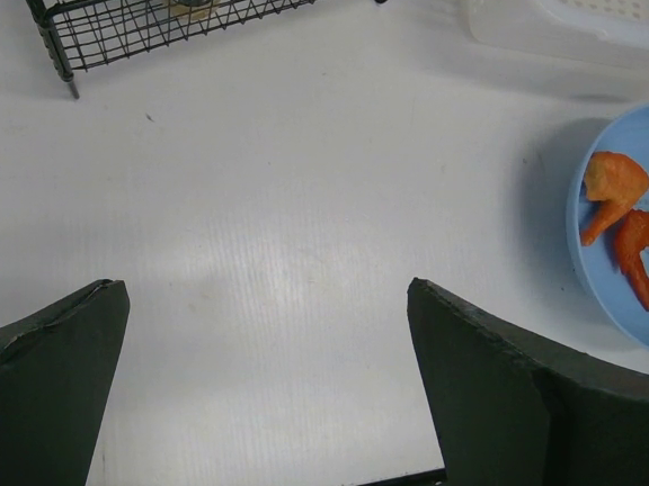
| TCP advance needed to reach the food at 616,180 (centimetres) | 19.0 |
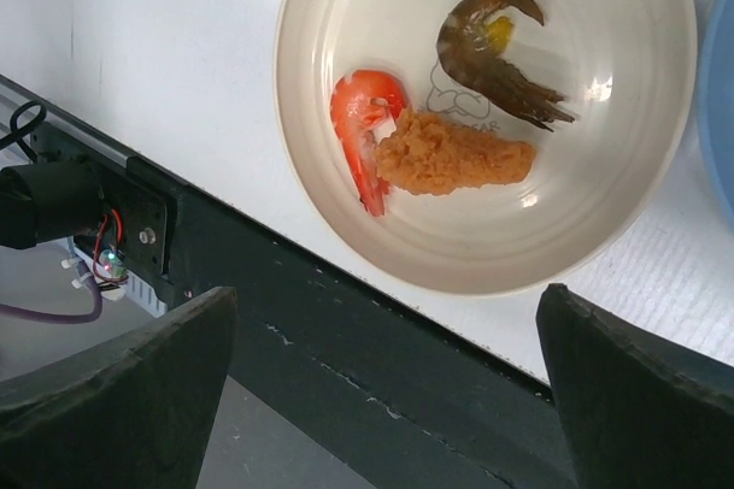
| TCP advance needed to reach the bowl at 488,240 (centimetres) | 8.0 |
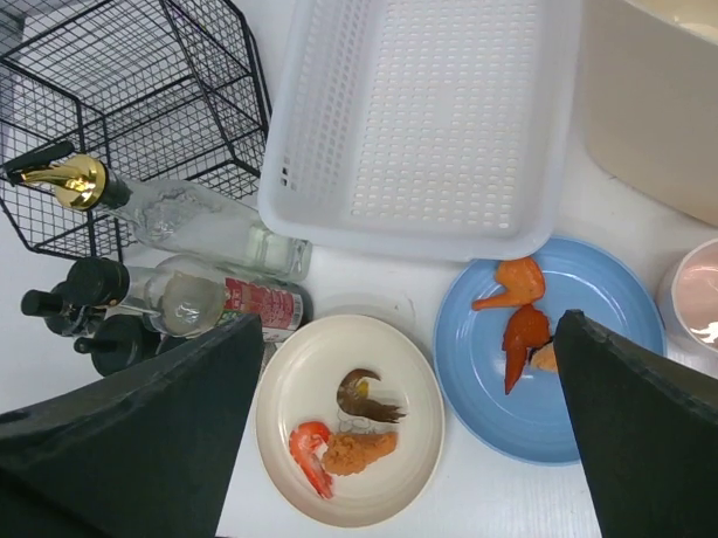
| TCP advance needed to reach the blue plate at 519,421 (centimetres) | 9.7 |
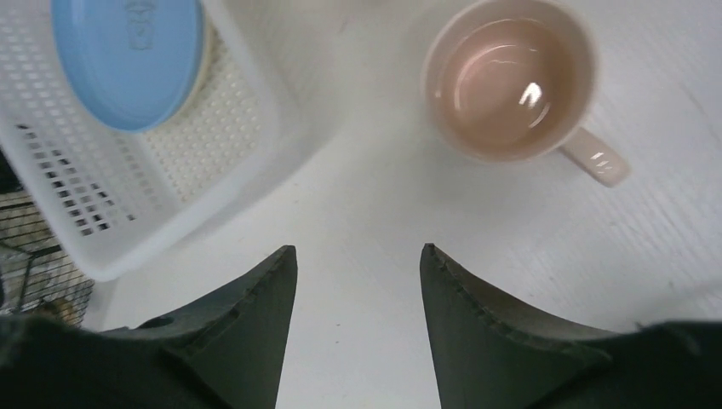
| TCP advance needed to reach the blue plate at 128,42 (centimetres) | 28.0 |
